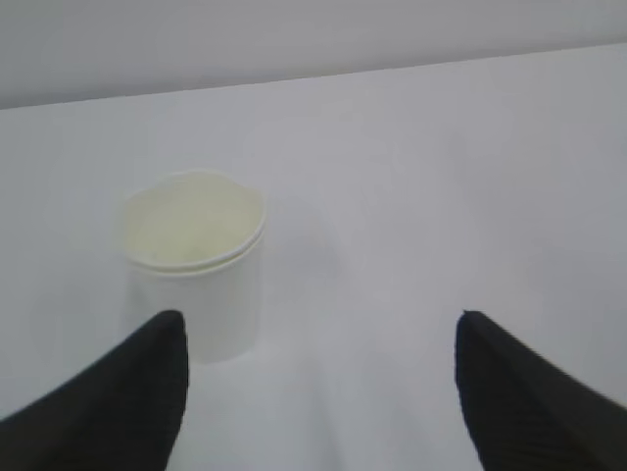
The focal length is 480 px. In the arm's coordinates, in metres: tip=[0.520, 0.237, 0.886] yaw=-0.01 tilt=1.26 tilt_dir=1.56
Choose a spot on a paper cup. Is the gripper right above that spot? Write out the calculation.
Paper cup: at (192, 228)
Where the gripper would land: below the image
Offset right in the image ≈ -0.067 m
Offset up in the image ≈ 0.123 m
Image right, in the arm's axes = (cos(yaw), sin(yaw)) = (cos(-0.01), sin(-0.01)) = (1.000, -0.010)
Image up, in the arm's axes = (-sin(yaw), cos(yaw)) = (0.010, 1.000)
Move = offset right × image right + offset up × image up = -0.067 × (1.000, -0.010) + 0.123 × (0.010, 1.000) = (-0.066, 0.124) m
New position = tip + move = (0.520, 0.237) + (-0.066, 0.124) = (0.454, 0.361) m
Distance to move = √((-0.066)² + 0.124²) = 0.140 m
Lined up (within 0.02 m)? 0.140 ≥ 0.02, so no
